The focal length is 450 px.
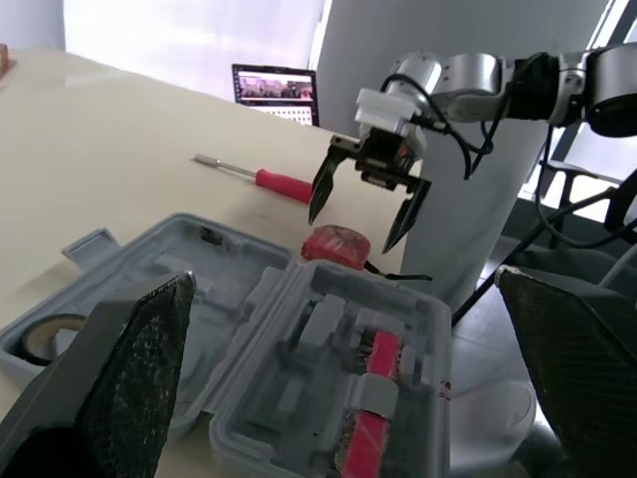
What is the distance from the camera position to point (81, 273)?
0.28 metres

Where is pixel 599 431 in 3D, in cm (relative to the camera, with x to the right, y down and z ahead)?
(4.4, 3.0, 7.1)

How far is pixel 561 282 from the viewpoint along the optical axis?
3.33 inches

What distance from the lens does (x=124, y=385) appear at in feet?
0.22

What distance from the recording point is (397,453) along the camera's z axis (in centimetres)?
23.2

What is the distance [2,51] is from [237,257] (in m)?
0.62

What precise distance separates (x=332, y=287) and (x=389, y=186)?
134 mm

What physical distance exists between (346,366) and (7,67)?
738 mm

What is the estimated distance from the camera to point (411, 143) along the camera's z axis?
42.1 centimetres

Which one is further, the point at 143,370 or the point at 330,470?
the point at 330,470

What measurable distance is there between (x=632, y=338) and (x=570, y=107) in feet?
1.37

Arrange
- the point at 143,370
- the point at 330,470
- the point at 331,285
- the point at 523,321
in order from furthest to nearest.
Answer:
the point at 331,285
the point at 330,470
the point at 523,321
the point at 143,370

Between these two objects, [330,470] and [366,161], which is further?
[366,161]

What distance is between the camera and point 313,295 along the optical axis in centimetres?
33.3

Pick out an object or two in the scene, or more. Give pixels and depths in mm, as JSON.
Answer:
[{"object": "laptop", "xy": [274, 81], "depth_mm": 1108}]

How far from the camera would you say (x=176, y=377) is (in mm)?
89

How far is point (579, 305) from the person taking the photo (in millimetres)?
75

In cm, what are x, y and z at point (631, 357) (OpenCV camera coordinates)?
(4.4, 1.7, 6.4)
